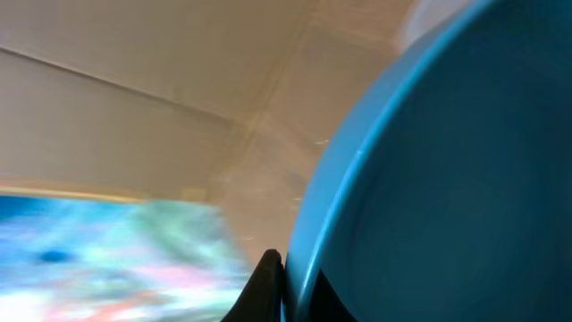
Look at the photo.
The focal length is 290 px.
Is it point (518,53) or point (171,129) that's closer to the camera? Looks like point (518,53).
Is it point (94,38) or point (164,90) that's closer to the camera? Looks like point (94,38).
Is it point (330,47) or point (63,75) that's closer to the camera? Looks like point (63,75).
Depth to point (295,23), please. Give it in centimetres. Its depth is about 55.5 cm.
how far is it point (63,75) to point (171,129)
Give it in centimetres. Close to 17.8 cm.
